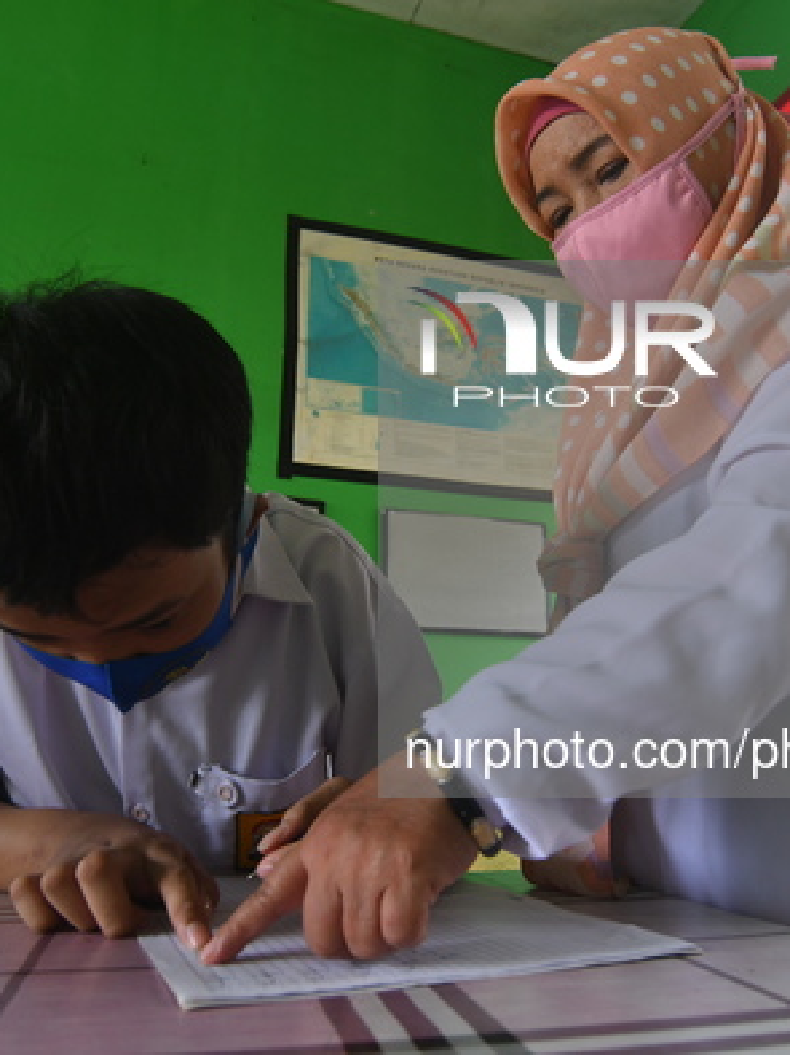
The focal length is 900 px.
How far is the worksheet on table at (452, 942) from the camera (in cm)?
51.4
